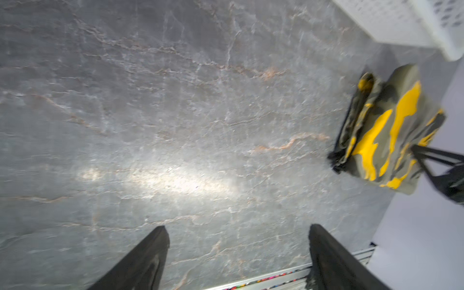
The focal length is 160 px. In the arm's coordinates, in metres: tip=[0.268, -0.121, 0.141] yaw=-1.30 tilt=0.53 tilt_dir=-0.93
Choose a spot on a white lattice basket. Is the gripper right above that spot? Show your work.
White lattice basket: at (424, 23)
Spot straight below the gripper: (182, 160)
Error right in the picture: about 0.234 m
Error up in the picture: about 0.140 m
Picture right, in the arm's axes = (cos(yaw), sin(yaw)) = (cos(-1.30), sin(-1.30)) = (0.267, -0.964)
Picture up, in the arm's axes = (-sin(yaw), cos(yaw)) = (0.964, 0.267)
Move = error right * picture right + error up * picture up = 0.234 * (0.267, -0.964) + 0.140 * (0.964, 0.267) = (0.197, -0.188) m
Goal = tip + move = (0.268, -0.121) + (0.197, -0.188) = (0.465, -0.309) m
Distance to move = sqrt(0.197^2 + (-0.188)^2) = 0.272 m
Lined up (within 0.02 m)? 0.272 >= 0.02, so no
